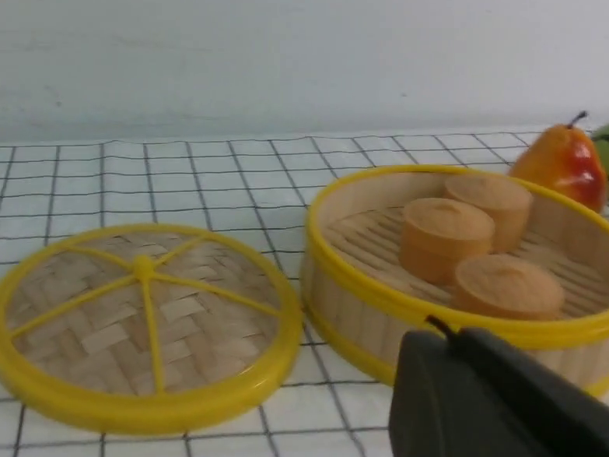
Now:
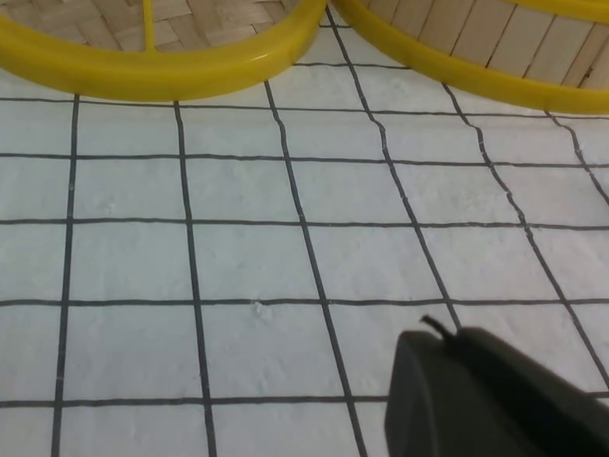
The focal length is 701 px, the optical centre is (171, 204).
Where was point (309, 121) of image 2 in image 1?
[299, 445]
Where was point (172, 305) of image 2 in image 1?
out of view
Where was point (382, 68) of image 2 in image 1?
[356, 384]
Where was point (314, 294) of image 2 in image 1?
out of view
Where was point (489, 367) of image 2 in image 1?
on the gripper
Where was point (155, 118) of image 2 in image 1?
[168, 452]
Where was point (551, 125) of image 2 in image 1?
hidden
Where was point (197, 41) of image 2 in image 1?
[198, 378]
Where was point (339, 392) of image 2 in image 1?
out of view
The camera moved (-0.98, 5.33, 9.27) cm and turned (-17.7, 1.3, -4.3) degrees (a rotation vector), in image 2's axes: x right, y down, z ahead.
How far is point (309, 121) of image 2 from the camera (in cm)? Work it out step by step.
Match in image 1: (299, 445)
Lens distortion: small
Without the rotation = (299, 445) rotated by (17.7, -1.3, 4.3) degrees = (266, 227)
Shift in y = 227 - 121 = 106 px
Pixels from centre = 227 - 204 = 23 px
Depth = (focal length × move down - pixels from centre × move ahead) / shift = (701 × 5.33 - 23 × 9.27) / 106 = (3736.33 - 213.21) / 106 = 3523.12 / 106 = 33.2 cm
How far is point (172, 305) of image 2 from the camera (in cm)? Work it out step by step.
Match in image 1: out of view, so can't triangulate
Depth ≈ 25.6 cm
